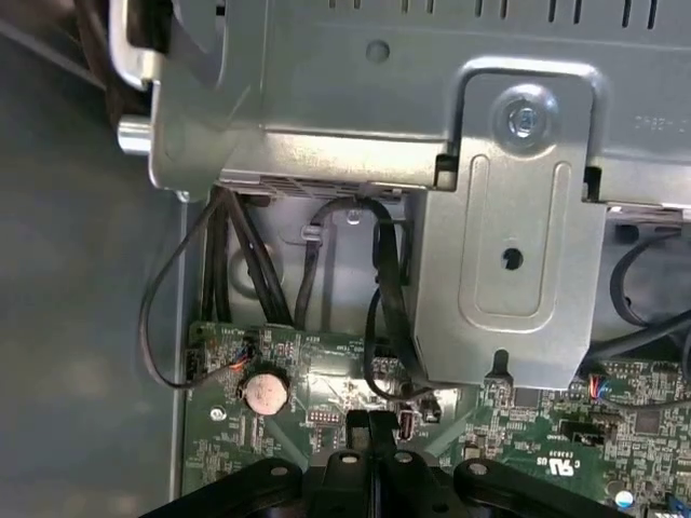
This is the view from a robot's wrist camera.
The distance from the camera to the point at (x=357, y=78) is 11.4 cm.
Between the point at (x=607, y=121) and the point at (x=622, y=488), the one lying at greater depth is the point at (x=622, y=488).
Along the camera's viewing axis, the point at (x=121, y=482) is 16.0 cm out.
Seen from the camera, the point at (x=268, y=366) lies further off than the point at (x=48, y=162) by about 9.8 cm.
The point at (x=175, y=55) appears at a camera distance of 6.1 cm.
